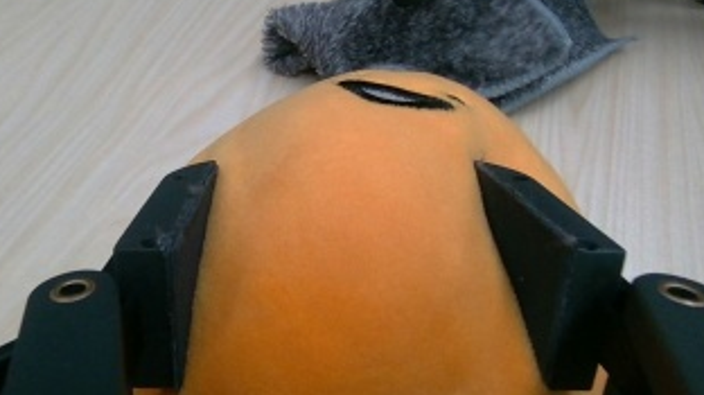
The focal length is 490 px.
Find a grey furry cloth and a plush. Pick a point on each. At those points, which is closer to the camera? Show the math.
Grey furry cloth: pixel (502, 32), depth: about 24.1 cm
Plush: pixel (357, 330), depth: about 7.4 cm
Depths: 7.4 < 24.1
Closer: plush
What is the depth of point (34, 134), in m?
0.260
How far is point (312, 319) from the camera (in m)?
0.075
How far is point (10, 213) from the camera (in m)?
0.226
